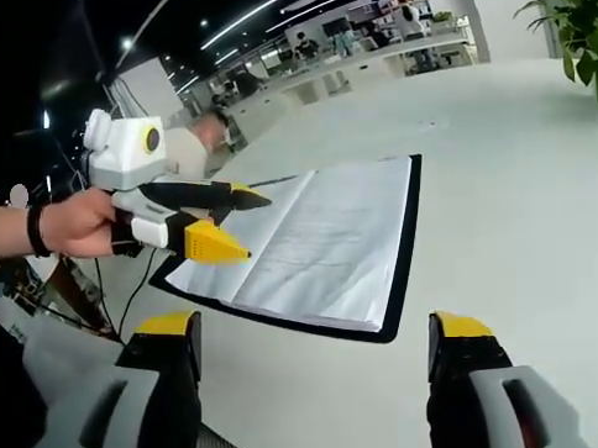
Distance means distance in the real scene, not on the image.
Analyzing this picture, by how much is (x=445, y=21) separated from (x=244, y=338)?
5.326 meters

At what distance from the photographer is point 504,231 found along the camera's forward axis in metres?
0.210

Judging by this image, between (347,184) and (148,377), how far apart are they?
1.269 feet

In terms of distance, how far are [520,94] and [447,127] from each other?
26.7 centimetres

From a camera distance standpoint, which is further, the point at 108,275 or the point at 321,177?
the point at 108,275

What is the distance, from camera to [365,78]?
2.092 m

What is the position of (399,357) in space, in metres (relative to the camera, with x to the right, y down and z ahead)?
(0.079, 0.109, 0.180)

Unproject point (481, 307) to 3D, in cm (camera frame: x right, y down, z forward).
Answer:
(15.1, 7.4, 17.2)

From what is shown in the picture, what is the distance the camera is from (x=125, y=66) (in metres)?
3.335

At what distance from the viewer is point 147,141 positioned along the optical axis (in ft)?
0.659

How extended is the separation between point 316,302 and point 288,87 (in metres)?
2.855

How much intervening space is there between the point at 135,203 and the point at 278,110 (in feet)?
8.765

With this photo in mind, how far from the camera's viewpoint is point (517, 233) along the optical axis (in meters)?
0.198

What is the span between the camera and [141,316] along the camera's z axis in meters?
0.384

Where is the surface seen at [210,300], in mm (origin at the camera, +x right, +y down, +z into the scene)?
(-124, 109, 344)

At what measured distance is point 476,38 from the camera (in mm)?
1733

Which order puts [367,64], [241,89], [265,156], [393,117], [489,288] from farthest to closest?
[241,89]
[367,64]
[265,156]
[393,117]
[489,288]

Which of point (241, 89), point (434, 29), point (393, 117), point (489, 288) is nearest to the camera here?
point (489, 288)

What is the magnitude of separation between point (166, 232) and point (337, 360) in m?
0.176

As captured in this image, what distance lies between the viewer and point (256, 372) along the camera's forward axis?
0.226m

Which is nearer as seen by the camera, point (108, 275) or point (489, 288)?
point (489, 288)

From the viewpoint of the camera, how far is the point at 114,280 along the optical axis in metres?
0.571

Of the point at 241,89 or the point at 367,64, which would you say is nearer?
the point at 367,64
